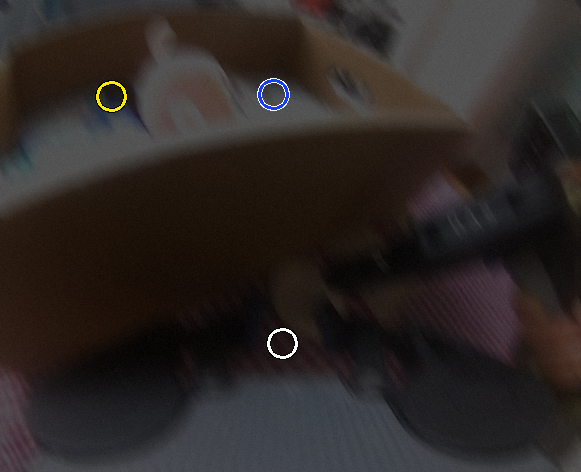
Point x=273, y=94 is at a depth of 26.5 cm.
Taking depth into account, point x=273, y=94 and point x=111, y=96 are 18.0 cm apart.
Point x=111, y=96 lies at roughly 21.3 cm from the camera.
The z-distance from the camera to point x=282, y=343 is 14.9 cm.
